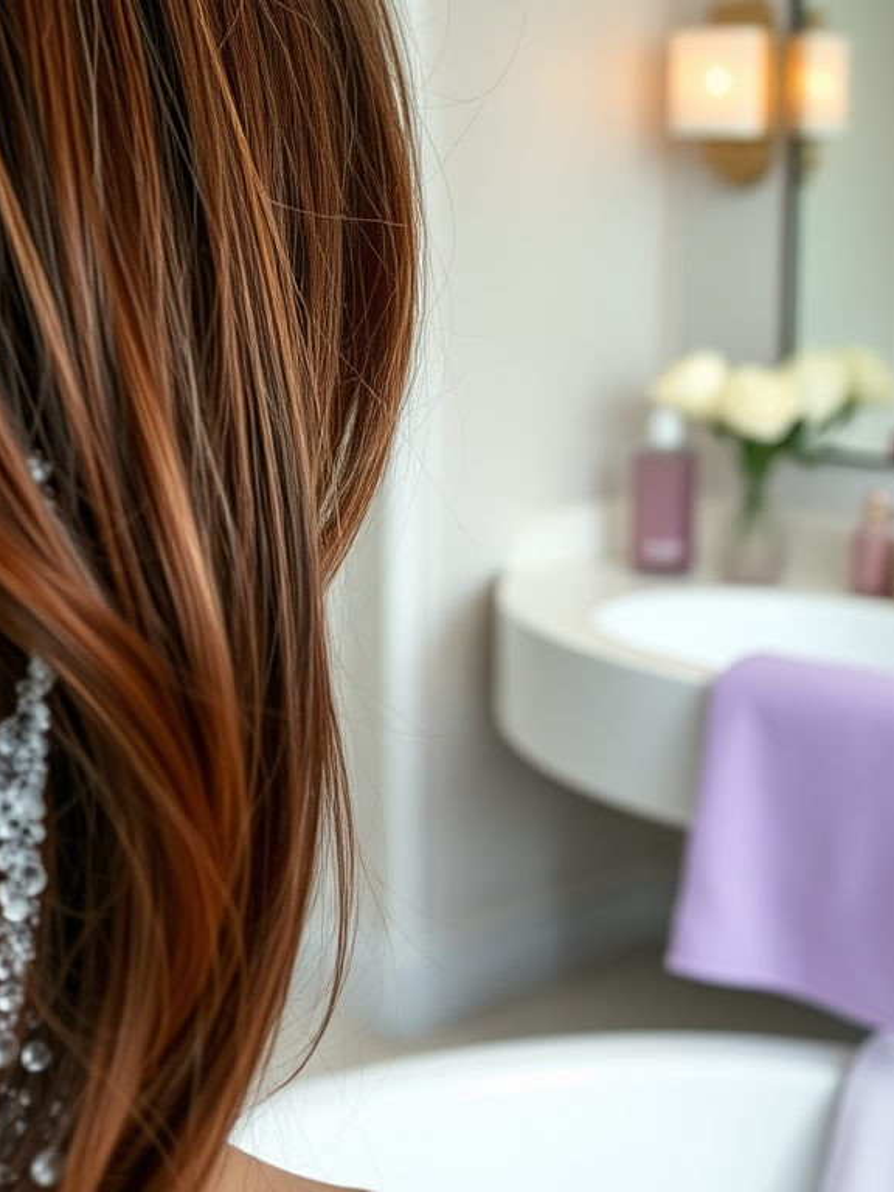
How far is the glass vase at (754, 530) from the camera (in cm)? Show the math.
Endpoints: (752, 475), (733, 583)
Real span ≈ 13.6 cm
Apparent span = √((752 - 733)² + (583 - 475)²) = 110 px
Focal length ≈ 1650 px
Depth = focal length · real span / apparent span = 1650 · 13.6 / 110 = 204.0 cm
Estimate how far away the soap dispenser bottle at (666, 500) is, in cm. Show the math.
Endpoints: (664, 407), (661, 573)
Real span ≈ 20.9 cm
Apparent span = √((664 - 661)² + (573 - 407)²) = 166 px
Depth = focal length · real span / apparent span = 1650 · 20.9 / 166 = 207.7 cm
